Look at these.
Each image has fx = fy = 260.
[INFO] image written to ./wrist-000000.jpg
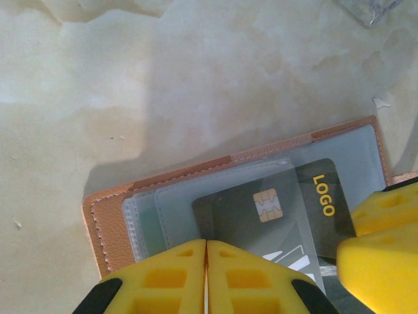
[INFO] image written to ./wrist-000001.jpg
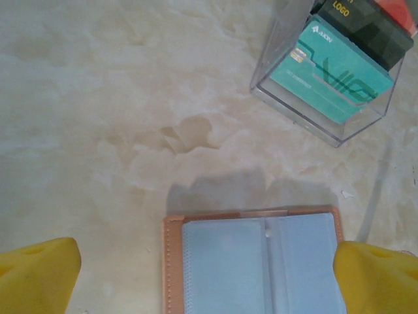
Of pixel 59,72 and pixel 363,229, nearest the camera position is pixel 59,72.
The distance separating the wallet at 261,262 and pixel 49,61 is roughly 19.4 cm.
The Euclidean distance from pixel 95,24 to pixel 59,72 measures 4.5 cm.
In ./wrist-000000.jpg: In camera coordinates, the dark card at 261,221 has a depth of 9.5 cm.
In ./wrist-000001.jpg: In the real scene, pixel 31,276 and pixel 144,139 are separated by 11.5 cm, point to point.
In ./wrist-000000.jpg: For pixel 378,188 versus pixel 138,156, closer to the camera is pixel 138,156.
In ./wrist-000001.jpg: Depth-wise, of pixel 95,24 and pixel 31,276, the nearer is pixel 31,276.
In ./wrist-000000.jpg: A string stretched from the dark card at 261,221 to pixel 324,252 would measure 2.6 cm.
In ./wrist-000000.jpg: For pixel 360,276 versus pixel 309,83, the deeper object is pixel 309,83.
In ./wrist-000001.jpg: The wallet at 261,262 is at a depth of 18.1 cm.
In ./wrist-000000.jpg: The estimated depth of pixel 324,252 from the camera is 9.5 cm.
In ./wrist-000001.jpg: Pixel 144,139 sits 17.5 cm from the camera.
